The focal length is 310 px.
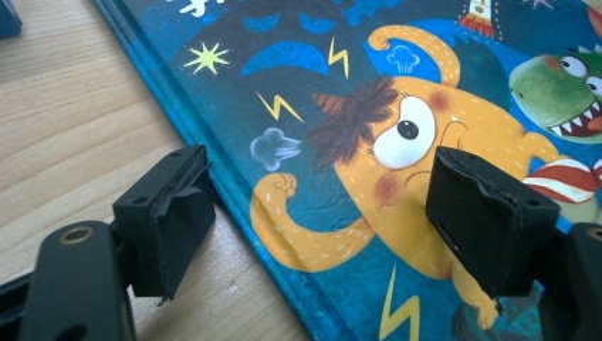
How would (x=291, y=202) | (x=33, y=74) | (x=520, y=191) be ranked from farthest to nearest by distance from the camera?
(x=33, y=74) > (x=291, y=202) > (x=520, y=191)

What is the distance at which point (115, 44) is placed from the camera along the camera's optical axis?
0.128 meters

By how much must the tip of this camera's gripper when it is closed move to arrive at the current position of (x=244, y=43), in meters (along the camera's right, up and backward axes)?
(-0.032, 0.053, -0.011)

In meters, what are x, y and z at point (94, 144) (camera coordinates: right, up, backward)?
(-0.072, 0.009, -0.107)

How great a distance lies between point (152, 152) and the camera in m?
0.110

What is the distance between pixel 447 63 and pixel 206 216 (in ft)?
0.388

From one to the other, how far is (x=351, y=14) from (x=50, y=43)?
0.127 meters

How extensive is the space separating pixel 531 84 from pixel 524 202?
9.9cm

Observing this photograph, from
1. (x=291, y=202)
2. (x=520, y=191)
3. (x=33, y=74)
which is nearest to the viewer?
(x=520, y=191)

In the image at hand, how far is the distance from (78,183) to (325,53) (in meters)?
0.101

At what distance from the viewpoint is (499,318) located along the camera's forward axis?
85mm

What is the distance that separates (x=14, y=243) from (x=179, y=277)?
5.8 centimetres

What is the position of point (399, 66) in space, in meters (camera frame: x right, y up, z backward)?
(0.042, 0.045, -0.131)

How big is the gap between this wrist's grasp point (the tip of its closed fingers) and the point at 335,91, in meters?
0.031

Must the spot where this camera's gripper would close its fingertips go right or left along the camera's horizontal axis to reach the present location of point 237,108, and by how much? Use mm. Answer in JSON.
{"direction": "left", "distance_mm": 31}

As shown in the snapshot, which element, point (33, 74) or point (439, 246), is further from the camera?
point (33, 74)

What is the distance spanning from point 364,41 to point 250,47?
0.049m

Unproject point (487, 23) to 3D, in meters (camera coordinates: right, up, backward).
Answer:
(0.094, 0.074, -0.154)

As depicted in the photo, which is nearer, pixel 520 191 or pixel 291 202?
pixel 520 191

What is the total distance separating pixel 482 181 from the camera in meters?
0.074

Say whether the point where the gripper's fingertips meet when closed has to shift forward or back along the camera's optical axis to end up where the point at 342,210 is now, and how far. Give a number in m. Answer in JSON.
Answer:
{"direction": "back", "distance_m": 0.019}

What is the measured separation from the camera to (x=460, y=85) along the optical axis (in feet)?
0.417

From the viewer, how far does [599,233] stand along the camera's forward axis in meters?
0.062

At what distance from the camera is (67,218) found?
0.312 feet

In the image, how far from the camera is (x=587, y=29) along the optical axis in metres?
0.163

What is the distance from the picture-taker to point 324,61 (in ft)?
0.398

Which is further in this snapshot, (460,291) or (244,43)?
(244,43)
